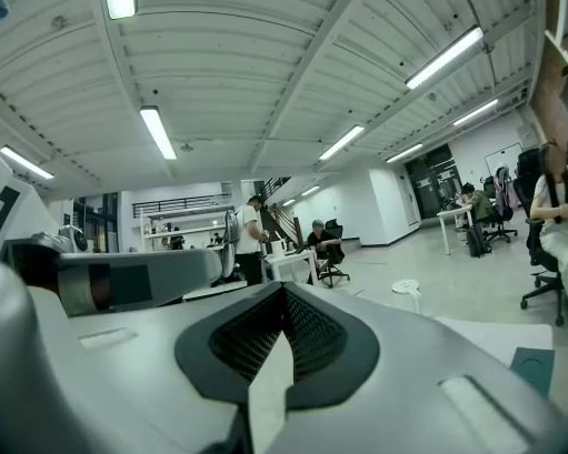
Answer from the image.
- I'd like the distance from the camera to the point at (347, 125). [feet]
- around 9.4ft
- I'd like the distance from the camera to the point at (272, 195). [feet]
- around 18.0ft
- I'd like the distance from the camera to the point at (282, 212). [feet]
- around 19.5ft
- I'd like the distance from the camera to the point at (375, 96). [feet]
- around 6.6ft
